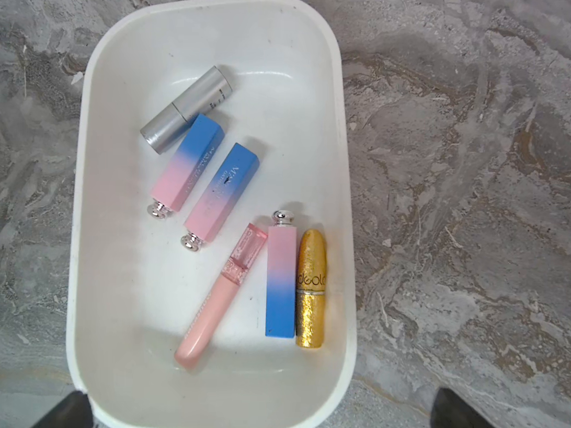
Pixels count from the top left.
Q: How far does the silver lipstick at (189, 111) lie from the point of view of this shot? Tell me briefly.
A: Roughly 26.3 cm.
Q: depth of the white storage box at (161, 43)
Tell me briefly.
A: Depth: 25.0 cm.
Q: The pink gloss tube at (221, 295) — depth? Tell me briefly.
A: Its depth is about 24.7 cm.
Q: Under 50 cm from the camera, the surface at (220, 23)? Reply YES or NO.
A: YES
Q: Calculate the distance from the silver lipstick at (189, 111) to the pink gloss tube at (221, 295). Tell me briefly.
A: Around 13.1 cm.
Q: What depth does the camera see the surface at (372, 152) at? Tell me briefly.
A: Roughly 27.2 cm from the viewpoint.
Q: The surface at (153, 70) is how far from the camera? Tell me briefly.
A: Approximately 26.7 cm.
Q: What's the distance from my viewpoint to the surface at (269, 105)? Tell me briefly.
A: I'd estimate 28.1 cm.
